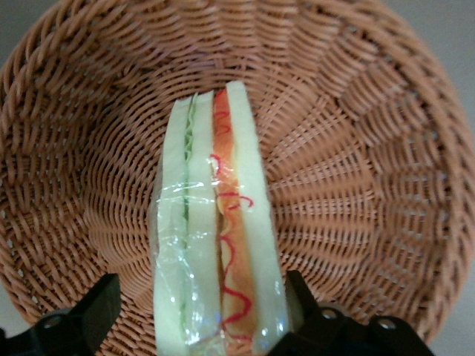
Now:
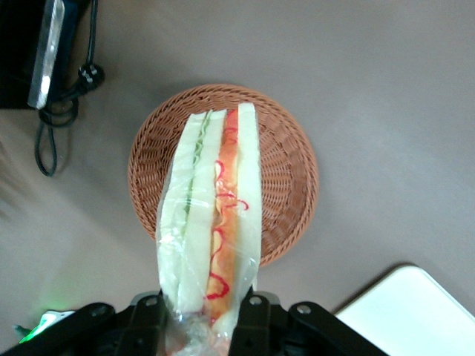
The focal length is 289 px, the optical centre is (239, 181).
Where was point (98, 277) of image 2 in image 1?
out of view
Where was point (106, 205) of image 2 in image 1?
out of view
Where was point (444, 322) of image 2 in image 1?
out of view
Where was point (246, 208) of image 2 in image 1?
moved
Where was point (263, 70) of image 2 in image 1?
out of view
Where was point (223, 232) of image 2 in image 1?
moved
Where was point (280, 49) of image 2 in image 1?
out of view
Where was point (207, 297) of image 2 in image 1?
moved
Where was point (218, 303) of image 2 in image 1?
moved
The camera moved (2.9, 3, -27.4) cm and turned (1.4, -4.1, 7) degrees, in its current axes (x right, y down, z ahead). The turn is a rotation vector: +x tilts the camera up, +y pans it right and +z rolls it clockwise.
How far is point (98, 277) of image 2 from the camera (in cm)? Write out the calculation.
Same point in image 1: out of view, so can't triangulate
Estimated depth ≈ 58.4 cm
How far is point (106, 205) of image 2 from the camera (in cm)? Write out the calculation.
Same point in image 1: out of view, so can't triangulate
Estimated depth ≈ 54.3 cm
